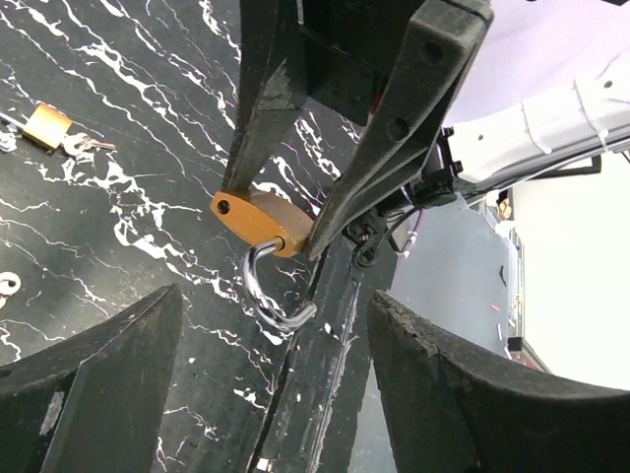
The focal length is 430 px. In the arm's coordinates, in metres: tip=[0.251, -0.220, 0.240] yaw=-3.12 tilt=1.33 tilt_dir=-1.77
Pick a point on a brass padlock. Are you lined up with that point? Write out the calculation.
Brass padlock: pixel (262, 217)
Spot straight below the gripper: (62, 347)
Error right in the image ≈ 0.022 m
Error up in the image ≈ 0.045 m
Image right, in the arm's axes = (cos(yaw), sin(yaw)) = (cos(-3.12), sin(-3.12)) = (-1.000, -0.022)
Image up, in the arm's axes = (-sin(yaw), cos(yaw)) = (0.022, -1.000)
Move = error right × image right + error up × image up = 0.022 × (-1.000, -0.022) + 0.045 × (0.022, -1.000) = (-0.021, -0.045) m
New position = tip + move = (0.251, -0.220) + (-0.021, -0.045) = (0.230, -0.265) m
Distance to move = √((-0.021)² + (-0.045)²) = 0.050 m
Lined up (within 0.02 m)? 0.050 ≥ 0.02, so no
